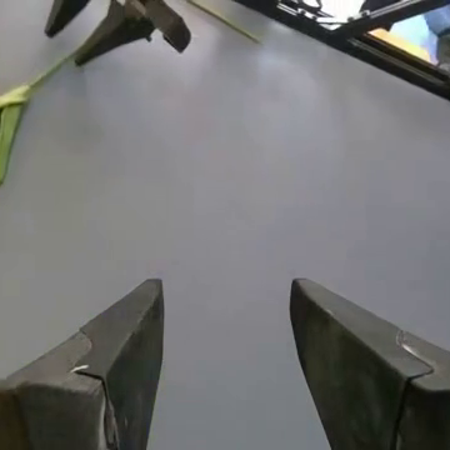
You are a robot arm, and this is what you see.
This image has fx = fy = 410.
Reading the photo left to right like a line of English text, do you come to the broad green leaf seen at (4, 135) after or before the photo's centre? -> before
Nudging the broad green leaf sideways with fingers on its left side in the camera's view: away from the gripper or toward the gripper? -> toward the gripper
